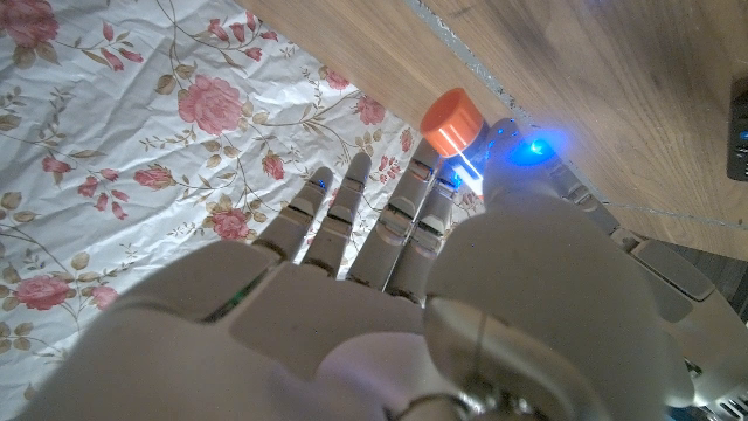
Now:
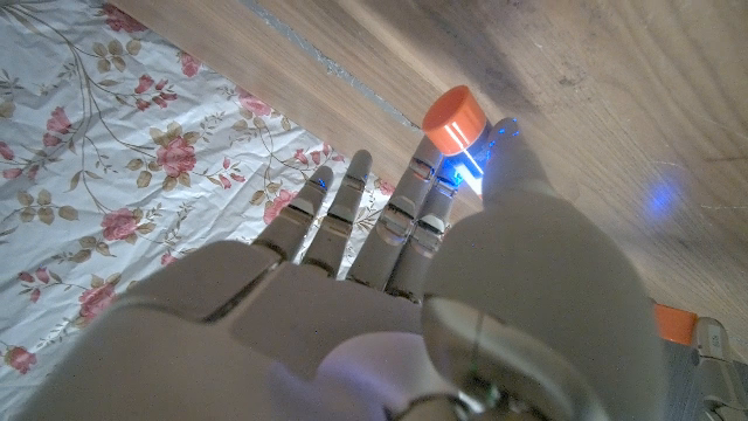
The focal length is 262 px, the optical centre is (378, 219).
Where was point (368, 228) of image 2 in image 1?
[317, 129]
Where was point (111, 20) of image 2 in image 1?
out of view
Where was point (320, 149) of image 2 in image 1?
[243, 20]
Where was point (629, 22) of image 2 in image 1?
out of view
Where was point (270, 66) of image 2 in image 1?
out of view
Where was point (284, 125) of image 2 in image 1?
out of view
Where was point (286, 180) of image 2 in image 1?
[203, 62]
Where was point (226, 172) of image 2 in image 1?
[111, 46]
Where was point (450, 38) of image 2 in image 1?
out of view
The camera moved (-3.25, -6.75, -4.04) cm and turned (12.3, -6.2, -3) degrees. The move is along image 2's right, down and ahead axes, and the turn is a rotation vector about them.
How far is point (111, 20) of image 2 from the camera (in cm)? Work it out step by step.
Match in image 1: out of view, so can't triangulate
Depth ~ 38.8 cm
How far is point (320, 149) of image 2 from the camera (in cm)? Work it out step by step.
Match in image 1: (243, 20)
Lens distortion: small, but non-square pixels can throw off triangulation
Depth ~ 50.1 cm
